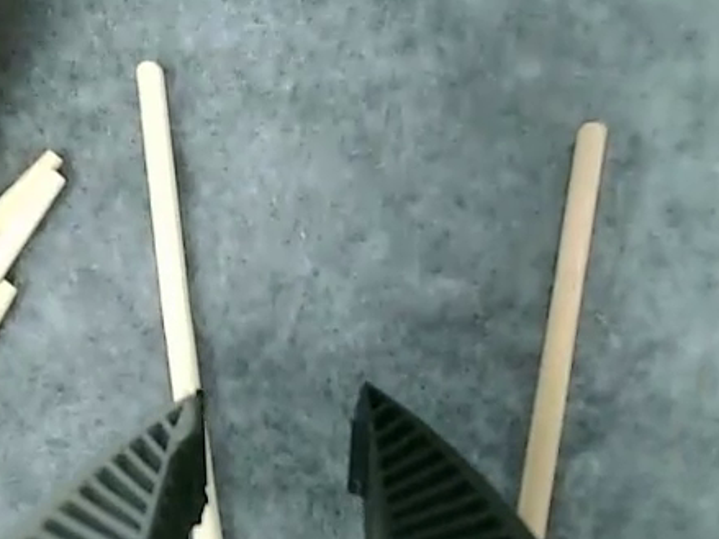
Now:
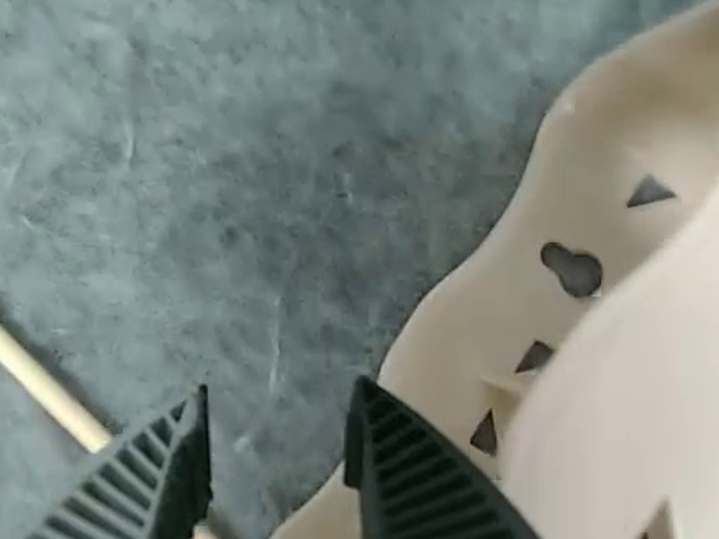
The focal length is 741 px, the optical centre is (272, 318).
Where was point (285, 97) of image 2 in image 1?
out of view
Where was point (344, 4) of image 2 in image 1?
out of view
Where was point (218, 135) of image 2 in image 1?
out of view
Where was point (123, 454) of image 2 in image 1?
on the gripper
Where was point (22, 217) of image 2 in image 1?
out of view
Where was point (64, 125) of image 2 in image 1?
out of view
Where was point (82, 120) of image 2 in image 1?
out of view
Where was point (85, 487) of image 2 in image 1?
on the gripper
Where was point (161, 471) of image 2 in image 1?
on the gripper
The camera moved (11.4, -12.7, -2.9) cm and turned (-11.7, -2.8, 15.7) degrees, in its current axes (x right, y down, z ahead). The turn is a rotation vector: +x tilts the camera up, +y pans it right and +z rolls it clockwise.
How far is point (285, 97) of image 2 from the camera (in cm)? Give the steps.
Same point in image 1: out of view, so can't triangulate
Depth ≈ 15.1 cm
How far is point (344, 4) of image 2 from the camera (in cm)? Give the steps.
Same point in image 1: out of view, so can't triangulate
Depth ≈ 14.8 cm
